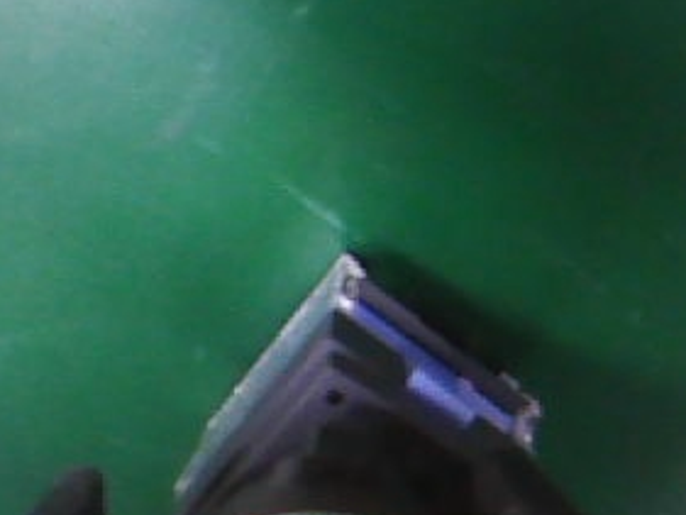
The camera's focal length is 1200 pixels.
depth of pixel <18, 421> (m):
0.164
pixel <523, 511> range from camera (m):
0.101
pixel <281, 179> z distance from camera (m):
0.154
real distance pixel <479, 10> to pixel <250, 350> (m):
0.053
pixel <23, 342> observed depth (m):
0.160
